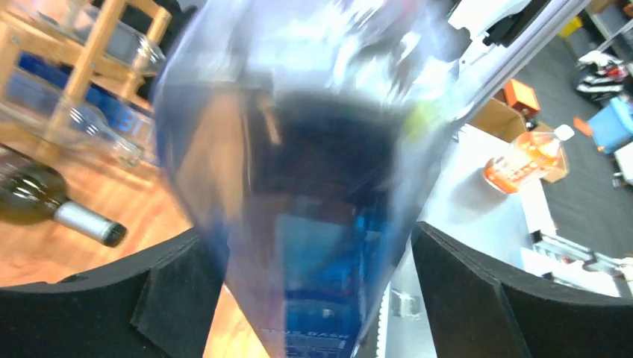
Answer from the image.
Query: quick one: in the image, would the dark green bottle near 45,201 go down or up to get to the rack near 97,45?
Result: up
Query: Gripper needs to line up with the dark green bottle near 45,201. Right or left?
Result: left
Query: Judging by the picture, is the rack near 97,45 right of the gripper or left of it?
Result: left
